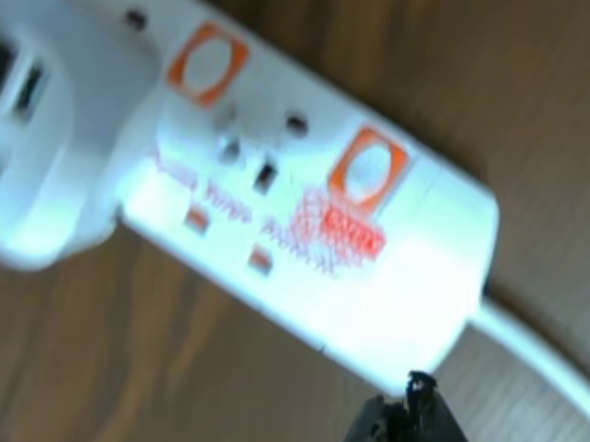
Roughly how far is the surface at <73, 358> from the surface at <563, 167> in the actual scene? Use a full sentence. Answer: The distance from the surface at <73, 358> to the surface at <563, 167> is 18.2 centimetres.
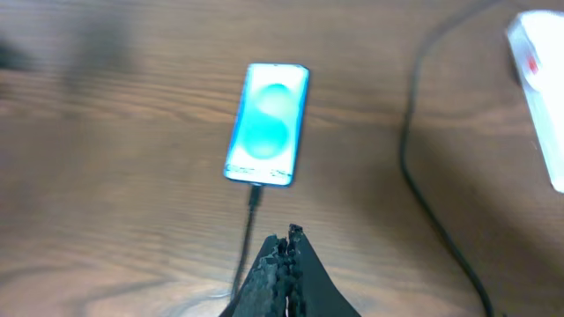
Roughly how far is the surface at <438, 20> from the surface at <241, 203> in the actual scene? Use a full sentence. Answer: The distance from the surface at <438, 20> to the surface at <241, 203> is 34.5 centimetres.
